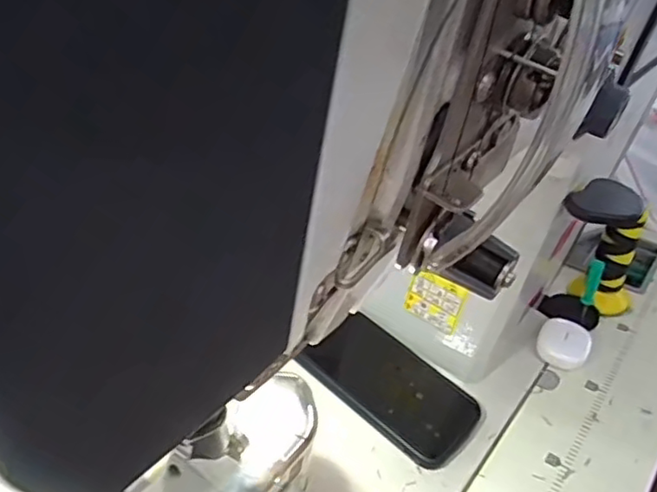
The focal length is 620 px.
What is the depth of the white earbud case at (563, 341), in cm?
60.0
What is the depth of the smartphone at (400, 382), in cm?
53.0
